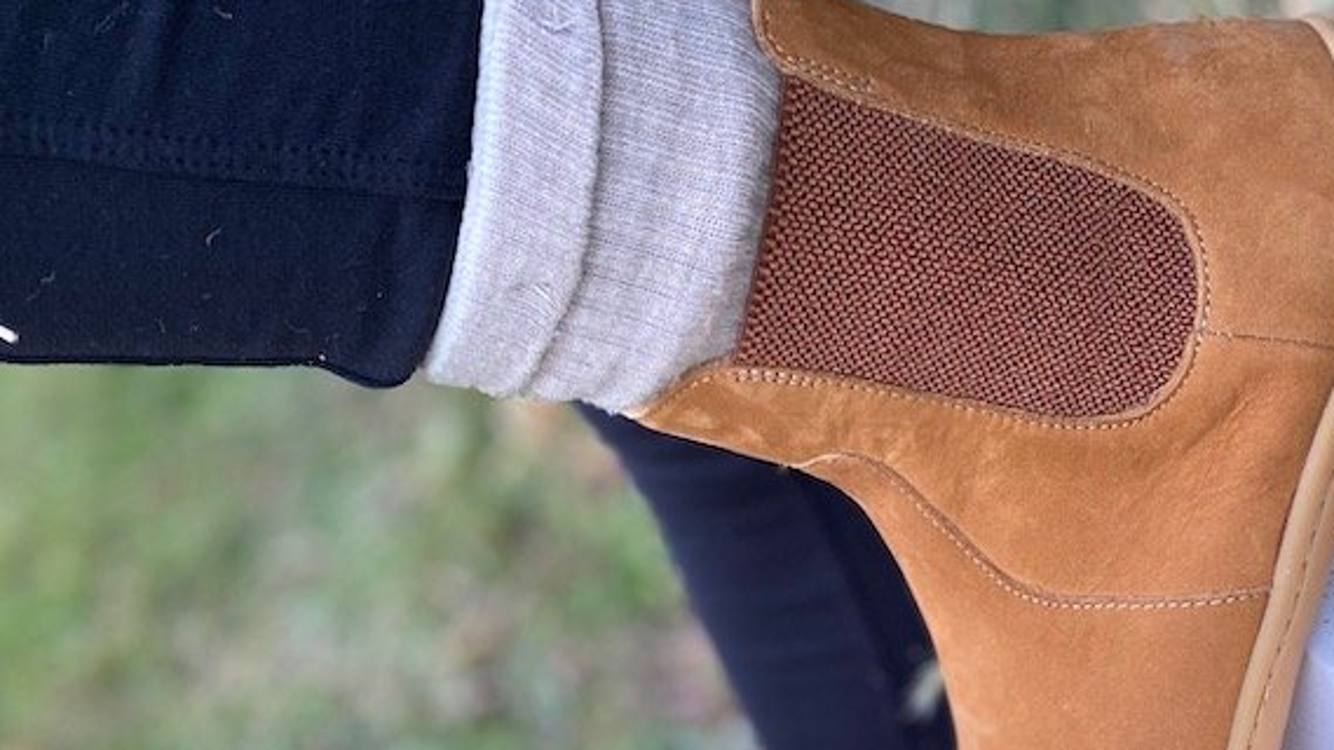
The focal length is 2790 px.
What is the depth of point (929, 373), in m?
0.620
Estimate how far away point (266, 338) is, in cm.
58.2
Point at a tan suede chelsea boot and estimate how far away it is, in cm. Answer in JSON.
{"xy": [1079, 416], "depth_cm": 63.3}
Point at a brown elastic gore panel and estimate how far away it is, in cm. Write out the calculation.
Position in the image: (964, 266)
Endpoints: (767, 214), (1189, 326)
Size in pixels = √((1189 − 767)² + (326 − 214)²) = 437 px
Real size ≈ 9.6 cm
Distance = focal length × real size ÷ size in pixels = 2790 × 9.6 ÷ 437 = 61.3 cm
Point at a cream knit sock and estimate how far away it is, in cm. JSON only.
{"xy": [603, 172], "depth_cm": 57.5}
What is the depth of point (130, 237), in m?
0.560
